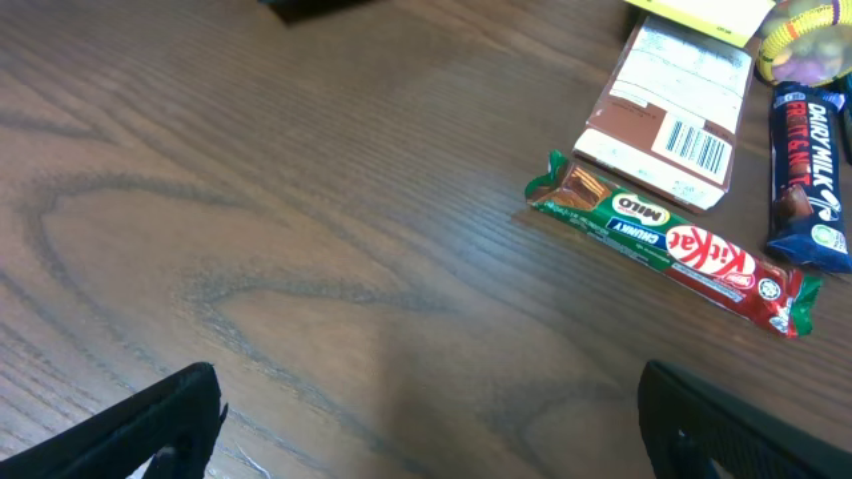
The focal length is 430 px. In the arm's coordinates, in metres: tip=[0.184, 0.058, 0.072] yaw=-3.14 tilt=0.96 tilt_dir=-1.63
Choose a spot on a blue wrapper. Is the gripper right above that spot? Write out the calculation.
Blue wrapper: at (808, 232)
Spot straight below the gripper: (401, 436)
Offset right in the picture ≈ 0.195 m
Offset up in the picture ≈ 0.094 m
Picture right, in the arm's axes = (cos(yaw), sin(yaw)) = (cos(-3.14), sin(-3.14)) = (-1.000, -0.002)
Picture up, in the arm's axes = (-sin(yaw), cos(yaw)) = (0.002, -1.000)
Move = offset right × picture right + offset up × picture up = 0.195 × (-1.000, -0.002) + 0.094 × (0.002, -1.000) = (-0.195, -0.094) m
Target = tip + move = (0.184, 0.058) + (-0.195, -0.094) = (-0.011, -0.036) m
Length of the move = √((-0.195)² + (-0.094)²) = 0.216 m
Lined up (within 0.02 m)? 0.216 ≥ 0.02, so no
